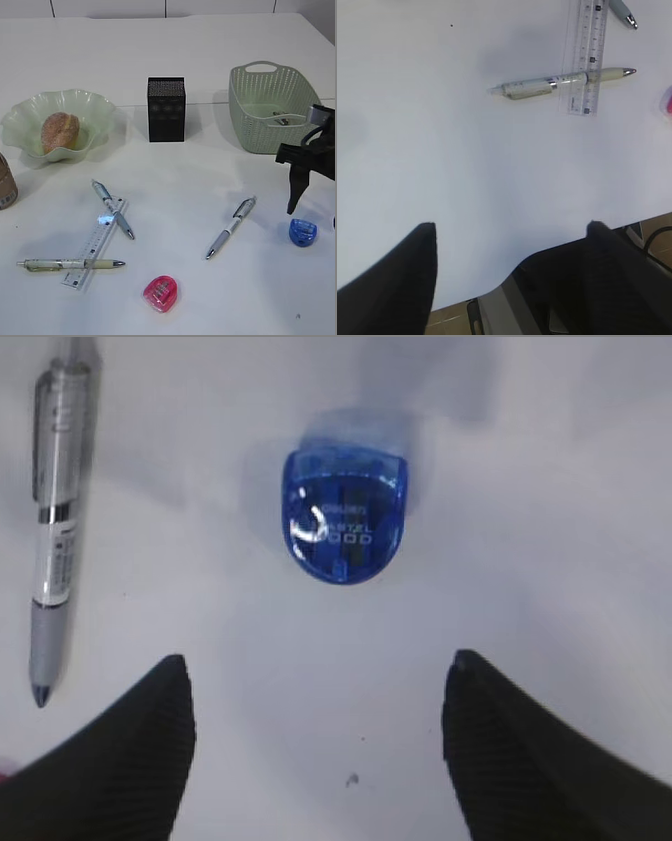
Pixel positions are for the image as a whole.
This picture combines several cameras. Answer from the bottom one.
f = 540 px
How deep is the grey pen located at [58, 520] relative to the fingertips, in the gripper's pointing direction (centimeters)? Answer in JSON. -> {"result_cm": 6.9}
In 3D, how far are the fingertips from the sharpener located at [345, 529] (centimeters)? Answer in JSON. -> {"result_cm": 4.8}
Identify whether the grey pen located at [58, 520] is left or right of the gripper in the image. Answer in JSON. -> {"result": "left"}
